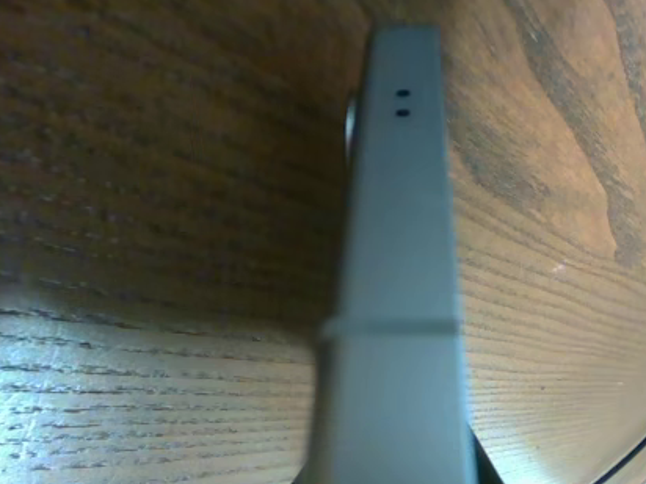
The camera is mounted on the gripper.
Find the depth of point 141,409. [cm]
Somewhere near 9 centimetres.
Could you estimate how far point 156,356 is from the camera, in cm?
Point 156,356 sits about 8 centimetres away.
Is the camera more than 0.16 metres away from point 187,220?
no
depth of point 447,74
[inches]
Roughly 3 inches.
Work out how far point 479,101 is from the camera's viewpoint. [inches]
It's 3 inches away.
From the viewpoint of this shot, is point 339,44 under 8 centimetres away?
yes
